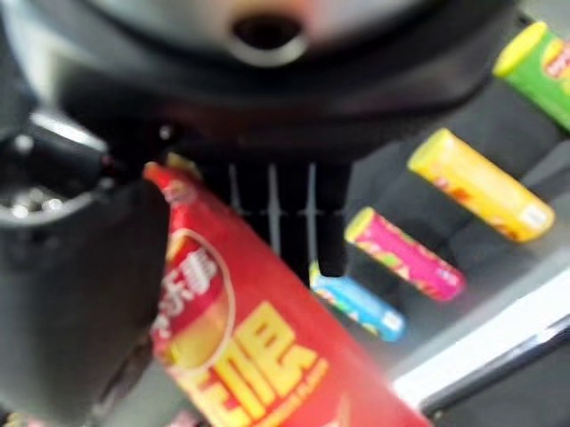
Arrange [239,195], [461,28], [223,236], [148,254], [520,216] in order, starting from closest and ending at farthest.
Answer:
[461,28] → [148,254] → [223,236] → [239,195] → [520,216]

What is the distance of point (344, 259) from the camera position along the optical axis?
0.132 metres

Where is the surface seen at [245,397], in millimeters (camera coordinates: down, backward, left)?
(56, -85, 12)

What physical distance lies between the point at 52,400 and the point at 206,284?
1.76 inches

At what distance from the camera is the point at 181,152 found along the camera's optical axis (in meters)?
0.085

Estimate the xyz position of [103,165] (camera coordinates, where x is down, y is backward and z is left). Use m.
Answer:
(-0.013, -0.063, 0.042)

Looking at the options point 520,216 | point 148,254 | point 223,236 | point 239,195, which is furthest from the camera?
point 520,216

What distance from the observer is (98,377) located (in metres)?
0.070

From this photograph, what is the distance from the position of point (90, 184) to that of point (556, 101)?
1.622 ft

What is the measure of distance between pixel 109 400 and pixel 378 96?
0.108 metres

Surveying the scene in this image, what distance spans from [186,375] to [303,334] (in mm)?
41

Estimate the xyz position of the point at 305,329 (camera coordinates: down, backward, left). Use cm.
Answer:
(3.6, -9.1, -0.7)

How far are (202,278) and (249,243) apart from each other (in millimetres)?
21

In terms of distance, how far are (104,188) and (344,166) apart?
83 millimetres

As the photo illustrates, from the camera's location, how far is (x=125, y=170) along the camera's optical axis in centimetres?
6.5

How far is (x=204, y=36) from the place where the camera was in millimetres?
44

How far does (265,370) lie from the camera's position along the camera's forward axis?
0.281 feet

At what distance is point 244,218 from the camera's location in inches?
5.13

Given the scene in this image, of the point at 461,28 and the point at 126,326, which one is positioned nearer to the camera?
the point at 461,28

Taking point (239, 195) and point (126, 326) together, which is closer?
point (126, 326)

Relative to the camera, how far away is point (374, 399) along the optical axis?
92 mm

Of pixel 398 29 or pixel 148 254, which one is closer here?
pixel 398 29

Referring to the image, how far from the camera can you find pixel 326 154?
0.088 metres
